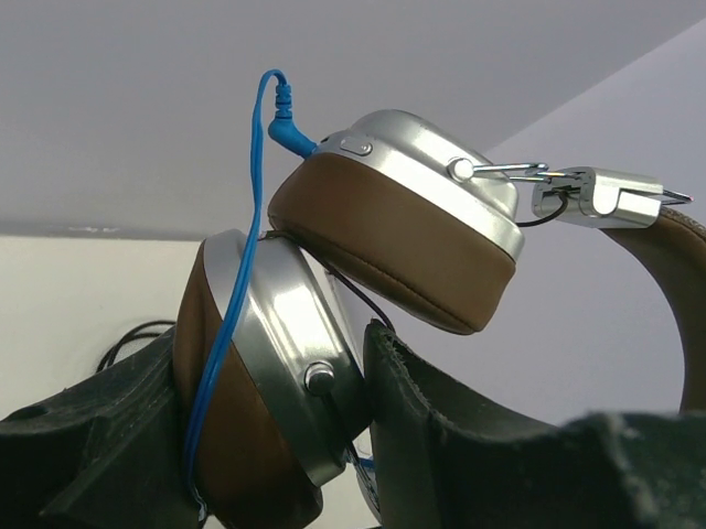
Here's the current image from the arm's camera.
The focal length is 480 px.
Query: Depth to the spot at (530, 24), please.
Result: 0.509 metres
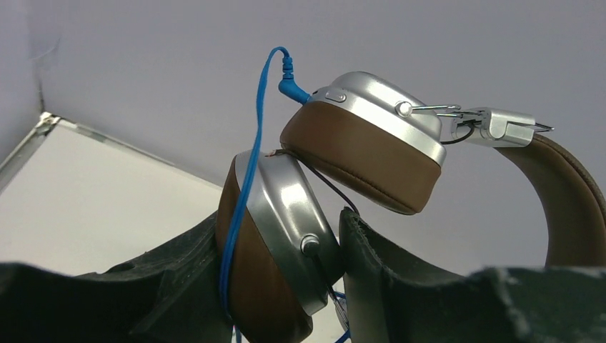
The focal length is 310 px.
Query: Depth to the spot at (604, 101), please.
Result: 0.346 metres
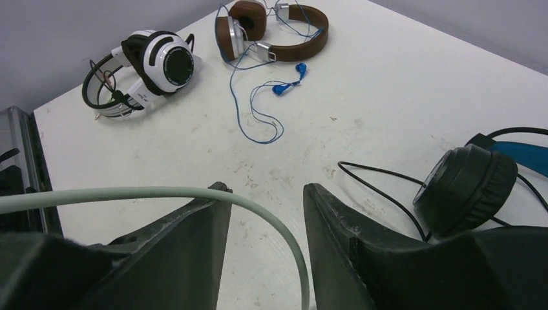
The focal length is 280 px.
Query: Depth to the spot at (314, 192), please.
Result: 0.126 metres
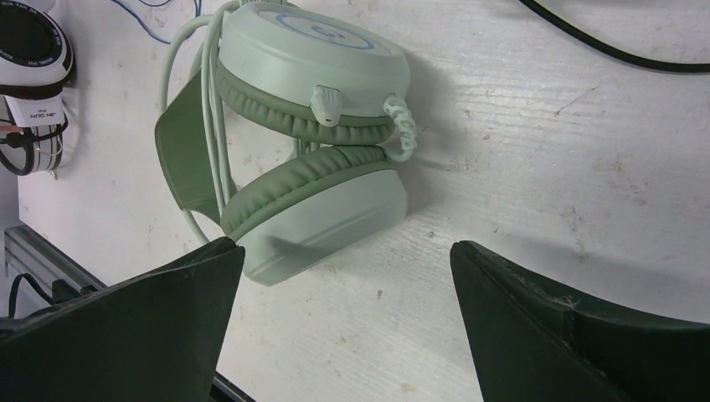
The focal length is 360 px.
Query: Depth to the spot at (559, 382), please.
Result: 0.074 metres
